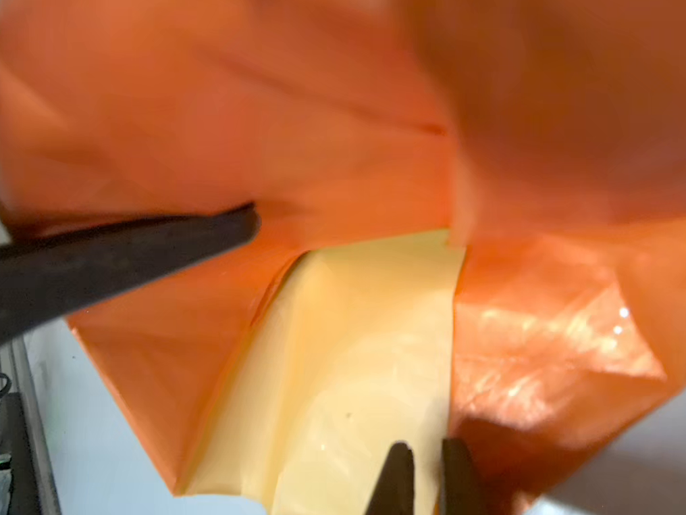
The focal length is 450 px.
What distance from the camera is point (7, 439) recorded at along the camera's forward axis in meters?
0.39

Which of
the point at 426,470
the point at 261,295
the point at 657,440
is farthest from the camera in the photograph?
the point at 261,295

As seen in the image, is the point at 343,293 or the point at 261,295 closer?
the point at 343,293

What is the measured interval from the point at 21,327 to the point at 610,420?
99 mm

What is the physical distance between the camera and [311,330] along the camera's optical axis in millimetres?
133

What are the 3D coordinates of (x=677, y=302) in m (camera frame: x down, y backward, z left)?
(0.007, -0.066, -0.055)

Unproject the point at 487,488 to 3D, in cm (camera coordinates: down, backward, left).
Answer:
(4.2, -9.0, -2.9)

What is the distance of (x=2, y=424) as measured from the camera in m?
0.41

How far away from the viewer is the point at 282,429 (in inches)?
5.56

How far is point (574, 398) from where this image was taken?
0.08 metres

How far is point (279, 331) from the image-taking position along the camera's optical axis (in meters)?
0.14

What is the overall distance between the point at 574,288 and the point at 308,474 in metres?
0.09

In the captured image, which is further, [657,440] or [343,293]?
[343,293]

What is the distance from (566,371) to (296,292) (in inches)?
3.13

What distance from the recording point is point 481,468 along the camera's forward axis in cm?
9.1

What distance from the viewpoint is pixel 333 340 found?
0.413 feet

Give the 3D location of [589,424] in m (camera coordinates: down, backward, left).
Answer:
(0.027, -0.076, -0.044)

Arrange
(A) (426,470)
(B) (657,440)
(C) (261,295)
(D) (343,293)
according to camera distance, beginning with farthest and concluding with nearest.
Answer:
1. (C) (261,295)
2. (D) (343,293)
3. (A) (426,470)
4. (B) (657,440)

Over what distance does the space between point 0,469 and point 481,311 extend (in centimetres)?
38.9

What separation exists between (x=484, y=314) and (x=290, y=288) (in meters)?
0.07

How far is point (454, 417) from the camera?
97 millimetres

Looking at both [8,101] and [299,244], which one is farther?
[299,244]

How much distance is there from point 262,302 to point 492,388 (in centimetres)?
7.9
